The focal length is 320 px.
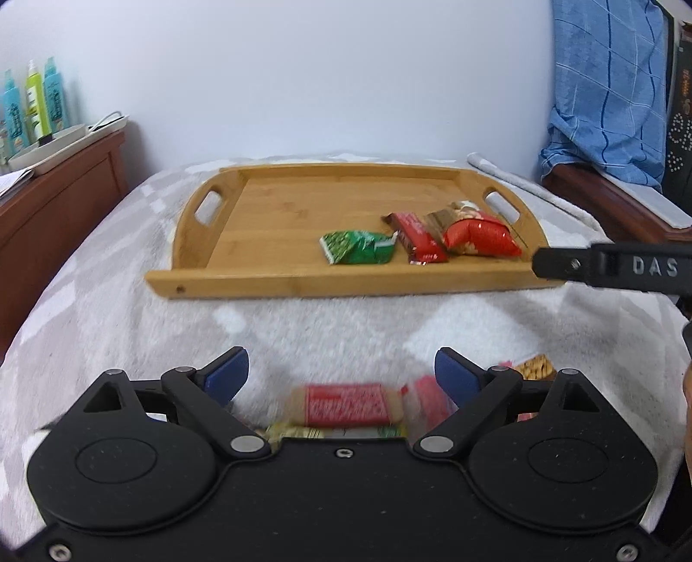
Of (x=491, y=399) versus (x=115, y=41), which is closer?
(x=491, y=399)

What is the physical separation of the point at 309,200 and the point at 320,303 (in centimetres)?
16.7

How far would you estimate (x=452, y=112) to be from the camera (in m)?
0.606

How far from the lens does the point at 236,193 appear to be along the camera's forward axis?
1.251 feet

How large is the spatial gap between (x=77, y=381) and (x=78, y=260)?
0.219m

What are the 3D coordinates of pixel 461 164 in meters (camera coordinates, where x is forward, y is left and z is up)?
(0.620, -0.245, 0.228)

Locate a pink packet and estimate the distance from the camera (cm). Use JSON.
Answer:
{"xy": [426, 397], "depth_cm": 17.7}

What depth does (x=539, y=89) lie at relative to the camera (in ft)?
1.838

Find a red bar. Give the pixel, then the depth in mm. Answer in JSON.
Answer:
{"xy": [417, 237], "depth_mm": 279}

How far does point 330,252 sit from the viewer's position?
26.7 cm

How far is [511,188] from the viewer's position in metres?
0.499

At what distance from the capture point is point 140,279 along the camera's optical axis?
0.259 m

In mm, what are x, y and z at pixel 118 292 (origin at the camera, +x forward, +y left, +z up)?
(254, 216, -19)

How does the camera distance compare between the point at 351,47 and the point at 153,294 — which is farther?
the point at 351,47

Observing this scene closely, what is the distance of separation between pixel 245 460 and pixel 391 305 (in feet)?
0.661

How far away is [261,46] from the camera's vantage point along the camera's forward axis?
1.624ft

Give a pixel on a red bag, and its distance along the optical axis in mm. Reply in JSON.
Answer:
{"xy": [480, 237], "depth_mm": 269}

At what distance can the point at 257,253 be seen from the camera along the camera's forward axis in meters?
0.285

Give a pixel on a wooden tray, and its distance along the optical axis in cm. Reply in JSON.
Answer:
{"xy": [346, 283], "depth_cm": 24.1}

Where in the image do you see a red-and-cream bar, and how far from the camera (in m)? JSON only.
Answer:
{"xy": [346, 404], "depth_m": 0.176}

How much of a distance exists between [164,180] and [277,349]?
460mm

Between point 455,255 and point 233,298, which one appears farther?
point 455,255

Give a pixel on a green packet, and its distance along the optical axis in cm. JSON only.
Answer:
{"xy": [357, 247], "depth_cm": 25.5}
